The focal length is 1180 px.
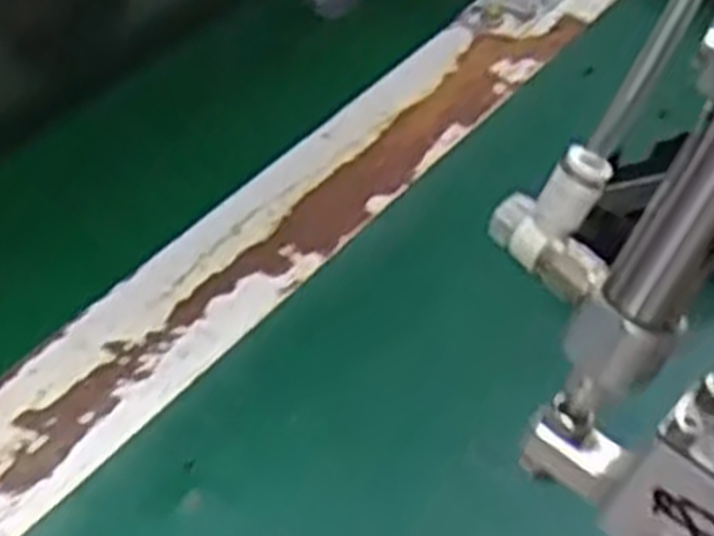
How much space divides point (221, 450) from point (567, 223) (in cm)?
18.6

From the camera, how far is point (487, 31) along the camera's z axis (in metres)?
0.558

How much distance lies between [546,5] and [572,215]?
0.405 metres

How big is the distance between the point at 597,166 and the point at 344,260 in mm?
239

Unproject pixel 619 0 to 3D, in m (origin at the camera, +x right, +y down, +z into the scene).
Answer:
(0.124, -0.127, 0.581)

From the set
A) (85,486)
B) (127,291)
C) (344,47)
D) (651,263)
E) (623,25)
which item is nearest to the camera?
(651,263)

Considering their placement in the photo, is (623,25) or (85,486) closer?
(85,486)

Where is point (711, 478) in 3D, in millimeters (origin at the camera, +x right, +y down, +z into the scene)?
(54, 33, 186)

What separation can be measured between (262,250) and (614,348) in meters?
0.250

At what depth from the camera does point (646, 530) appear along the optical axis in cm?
19.6

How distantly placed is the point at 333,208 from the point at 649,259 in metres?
0.271

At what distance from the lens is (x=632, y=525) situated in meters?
0.197

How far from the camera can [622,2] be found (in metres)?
0.578

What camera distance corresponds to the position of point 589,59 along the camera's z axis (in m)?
0.548

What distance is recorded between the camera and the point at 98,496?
0.335 metres

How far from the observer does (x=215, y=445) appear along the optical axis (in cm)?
36.0

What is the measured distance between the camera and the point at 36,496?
1.102 ft

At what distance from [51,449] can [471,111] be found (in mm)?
252

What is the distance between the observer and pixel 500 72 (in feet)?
1.769

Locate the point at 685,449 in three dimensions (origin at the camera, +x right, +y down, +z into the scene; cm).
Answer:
(5.1, 2.8, 18.7)

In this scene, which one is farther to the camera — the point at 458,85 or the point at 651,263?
the point at 458,85

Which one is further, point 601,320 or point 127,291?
point 127,291

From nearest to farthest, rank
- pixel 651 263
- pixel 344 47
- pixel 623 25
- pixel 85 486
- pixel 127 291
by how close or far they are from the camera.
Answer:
pixel 651 263, pixel 85 486, pixel 127 291, pixel 623 25, pixel 344 47
